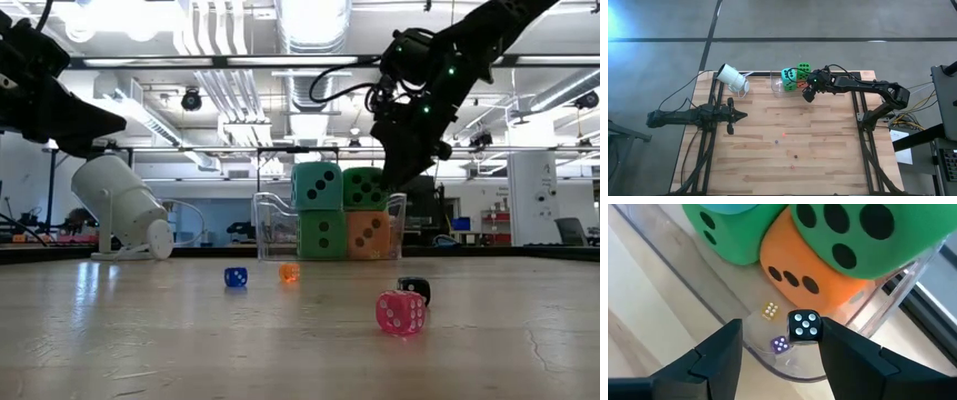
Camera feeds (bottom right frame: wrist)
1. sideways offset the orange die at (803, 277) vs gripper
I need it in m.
That's 0.021 metres right.
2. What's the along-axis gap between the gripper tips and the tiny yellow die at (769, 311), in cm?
Still 11.3 centimetres.
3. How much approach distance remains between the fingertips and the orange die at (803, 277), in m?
The orange die at (803, 277): 0.073 metres.
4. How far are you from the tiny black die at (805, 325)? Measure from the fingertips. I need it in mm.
About 11 millimetres straight-line.
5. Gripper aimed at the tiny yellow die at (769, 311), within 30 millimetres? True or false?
False
